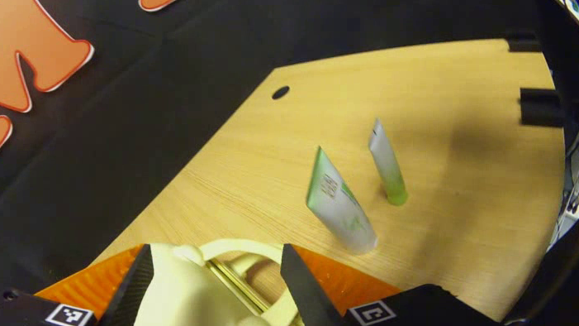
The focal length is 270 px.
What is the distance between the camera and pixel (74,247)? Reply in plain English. The camera sees pixel (74,247) at a depth of 48.6cm.
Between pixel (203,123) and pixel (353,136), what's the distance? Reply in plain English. Going straight from pixel (203,123) to pixel (353,136) covers 41.6cm.
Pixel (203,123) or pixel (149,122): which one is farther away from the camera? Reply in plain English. Between pixel (203,123) and pixel (149,122), the one lying at greater depth is pixel (203,123).
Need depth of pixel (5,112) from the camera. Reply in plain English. In this image, the depth of pixel (5,112) is roughly 29.5cm.
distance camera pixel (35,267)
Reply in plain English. The range from the camera to pixel (35,267) is 40.3cm.
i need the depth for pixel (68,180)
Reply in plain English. The camera sees pixel (68,180) at a depth of 44.7cm.
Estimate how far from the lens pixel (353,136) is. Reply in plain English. Pixel (353,136) has a depth from the camera of 45.8cm.
